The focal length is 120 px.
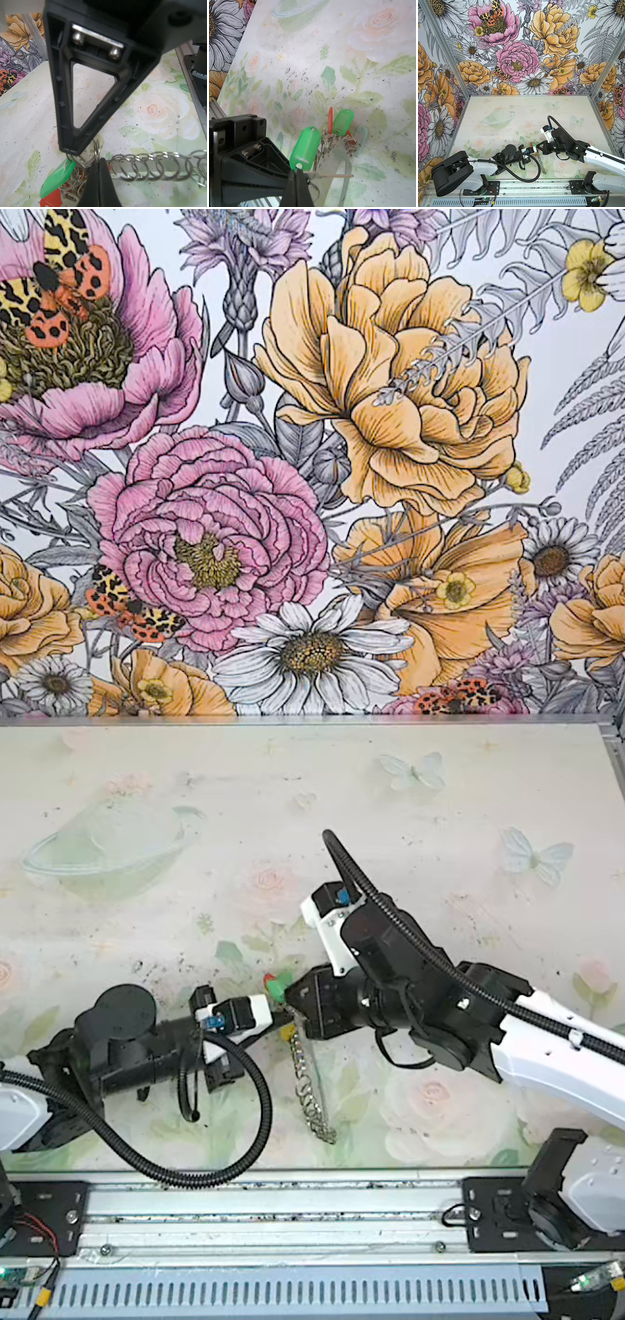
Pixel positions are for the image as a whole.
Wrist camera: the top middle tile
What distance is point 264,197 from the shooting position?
10.0 centimetres

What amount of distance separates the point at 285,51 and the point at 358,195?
0.35m

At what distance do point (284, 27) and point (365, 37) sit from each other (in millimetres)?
251

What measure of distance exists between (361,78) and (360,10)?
0.14 metres

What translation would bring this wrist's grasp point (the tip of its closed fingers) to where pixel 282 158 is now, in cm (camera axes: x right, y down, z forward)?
(-2.2, 0.7, 4.3)

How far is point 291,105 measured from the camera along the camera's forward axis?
0.936 feet

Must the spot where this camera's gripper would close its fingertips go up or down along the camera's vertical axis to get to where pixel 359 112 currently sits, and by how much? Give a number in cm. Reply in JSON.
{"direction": "up", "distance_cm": 3.9}

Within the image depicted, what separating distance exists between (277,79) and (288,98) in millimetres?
77

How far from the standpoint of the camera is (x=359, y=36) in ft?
0.81

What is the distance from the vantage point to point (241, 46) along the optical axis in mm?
488

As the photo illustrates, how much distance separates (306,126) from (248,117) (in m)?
0.14

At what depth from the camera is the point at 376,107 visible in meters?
0.20

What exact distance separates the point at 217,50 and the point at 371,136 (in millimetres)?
660

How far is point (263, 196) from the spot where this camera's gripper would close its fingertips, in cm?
4.2

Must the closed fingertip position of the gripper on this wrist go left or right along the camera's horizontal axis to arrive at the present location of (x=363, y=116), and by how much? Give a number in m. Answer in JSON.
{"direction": "right", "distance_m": 0.099}

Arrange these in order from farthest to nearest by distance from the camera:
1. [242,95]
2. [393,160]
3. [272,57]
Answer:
[242,95] > [272,57] > [393,160]

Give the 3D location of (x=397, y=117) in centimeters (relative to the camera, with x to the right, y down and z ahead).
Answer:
(12.3, 1.9, 19.1)

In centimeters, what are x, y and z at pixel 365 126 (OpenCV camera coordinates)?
(8.6, 3.7, 20.5)

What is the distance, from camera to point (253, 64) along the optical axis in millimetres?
410

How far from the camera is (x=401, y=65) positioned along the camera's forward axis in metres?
0.21

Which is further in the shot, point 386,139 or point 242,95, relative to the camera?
point 242,95

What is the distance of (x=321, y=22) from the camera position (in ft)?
0.99

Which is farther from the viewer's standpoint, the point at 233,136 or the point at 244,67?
the point at 244,67

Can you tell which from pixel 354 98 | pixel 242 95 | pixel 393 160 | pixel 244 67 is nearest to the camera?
pixel 393 160

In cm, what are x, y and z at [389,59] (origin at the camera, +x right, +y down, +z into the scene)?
(12.3, -6.7, 21.5)

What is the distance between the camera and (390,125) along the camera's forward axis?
19.3 centimetres

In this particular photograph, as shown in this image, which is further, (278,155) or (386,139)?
(386,139)
